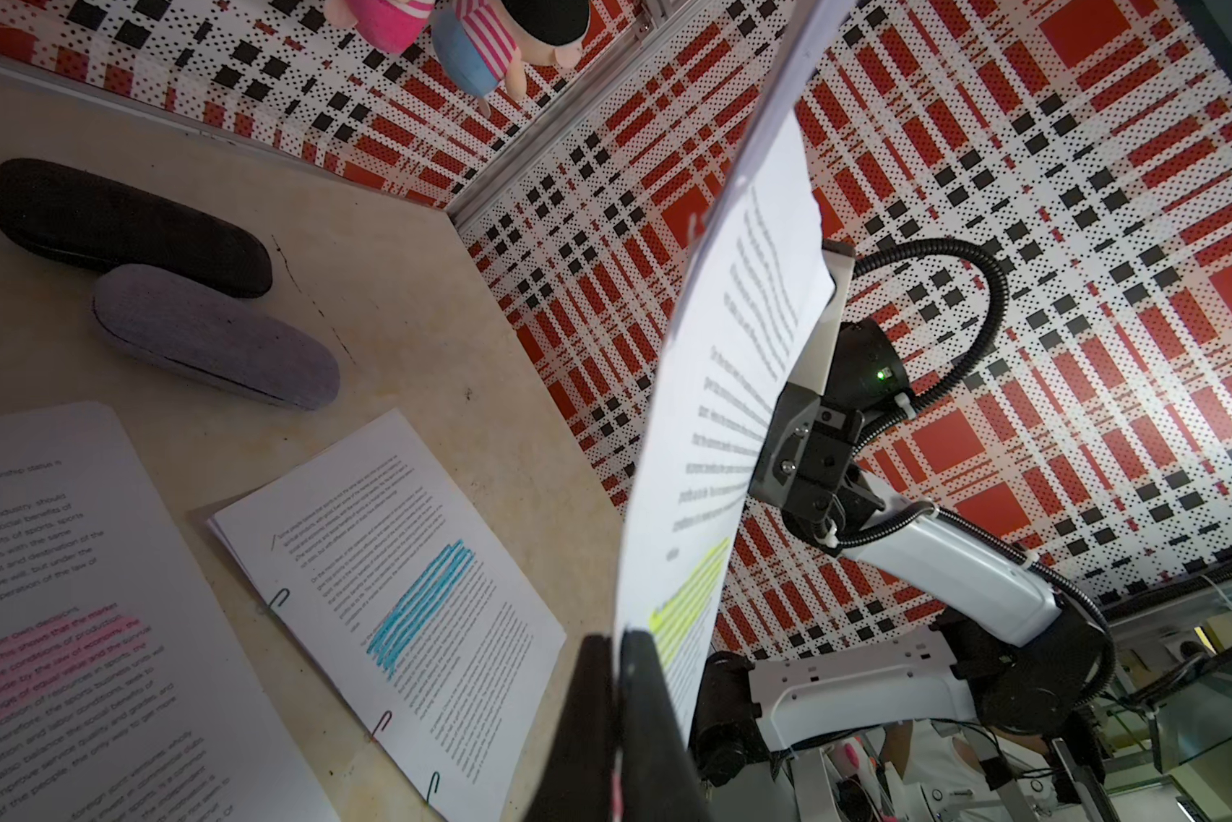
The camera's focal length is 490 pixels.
3cm of clearance, enough for the grey case at (214, 336)? (yes/no)
no
From where this photo was taken, how far away is the grey case at (214, 336)? Reply in plain English.
The distance from the camera to the grey case at (214, 336) is 34.9cm.
Give me the depth of the black case at (129, 229). Reply in plain English.
Relative to the camera, the black case at (129, 229) sits at a depth of 33.9cm.
